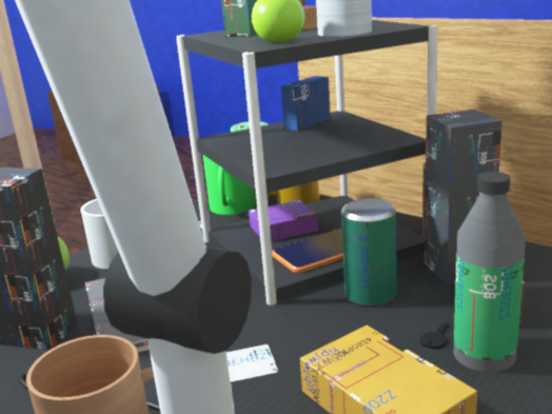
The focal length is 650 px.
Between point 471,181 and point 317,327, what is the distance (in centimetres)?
25.9

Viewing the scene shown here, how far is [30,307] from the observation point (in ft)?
2.464

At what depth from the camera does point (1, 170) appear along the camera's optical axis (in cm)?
74.8

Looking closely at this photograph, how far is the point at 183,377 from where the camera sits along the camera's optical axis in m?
0.459

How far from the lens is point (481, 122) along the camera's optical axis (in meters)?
0.765

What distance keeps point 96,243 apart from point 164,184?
594 mm

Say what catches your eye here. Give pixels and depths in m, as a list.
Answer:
- can [369, 251]: 0.769 m
- box [389, 396]: 0.576 m
- bottle [489, 279]: 0.623 m

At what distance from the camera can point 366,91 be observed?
49.58 inches

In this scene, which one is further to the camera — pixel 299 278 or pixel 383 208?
pixel 299 278

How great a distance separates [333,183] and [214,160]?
53.3 cm

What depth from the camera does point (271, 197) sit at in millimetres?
1181

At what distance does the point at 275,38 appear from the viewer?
75.2 centimetres

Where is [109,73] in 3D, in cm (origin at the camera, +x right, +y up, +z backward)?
(-8.8, 7.1, -34.5)

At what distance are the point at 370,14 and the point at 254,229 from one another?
0.372 m

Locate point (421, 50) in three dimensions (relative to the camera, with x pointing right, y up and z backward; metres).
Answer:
(0.261, 0.280, -1.150)

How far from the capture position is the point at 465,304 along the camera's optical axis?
650 mm
